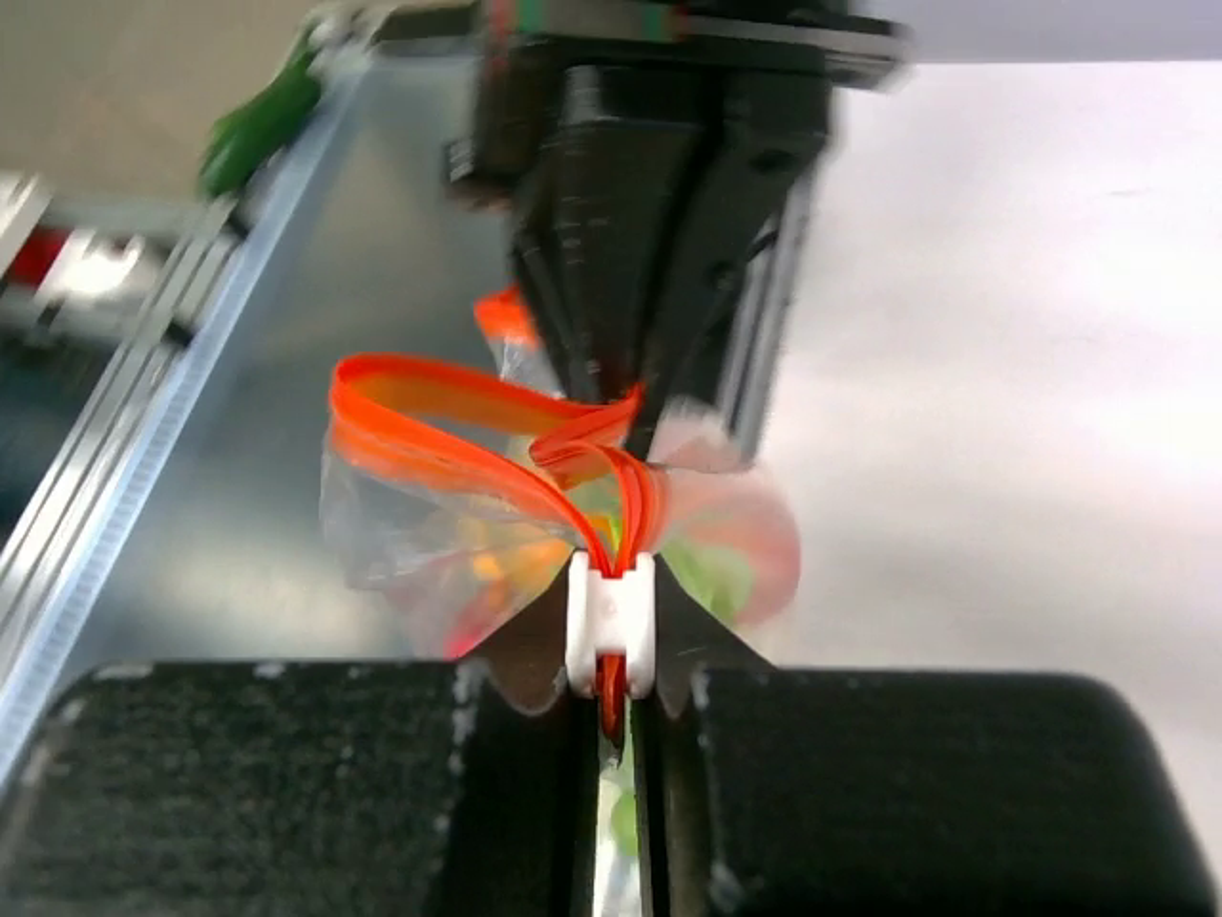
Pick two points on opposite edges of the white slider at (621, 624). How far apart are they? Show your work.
Actual size: about 1.1 cm
Endpoints: (568, 624), (653, 624)
Size in the image = 653 - 568 = 85 px
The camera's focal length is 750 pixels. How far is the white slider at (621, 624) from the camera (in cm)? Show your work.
Depth = focal length * actual size / size in the image = 750 * 1.1 / 85 = 9.7 cm
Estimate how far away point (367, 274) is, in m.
0.664
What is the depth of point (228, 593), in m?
0.573
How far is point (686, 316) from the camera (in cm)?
18.6
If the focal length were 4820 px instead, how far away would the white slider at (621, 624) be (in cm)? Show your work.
Depth = focal length * actual size / size in the image = 4820 * 1.1 / 85 = 62.4 cm
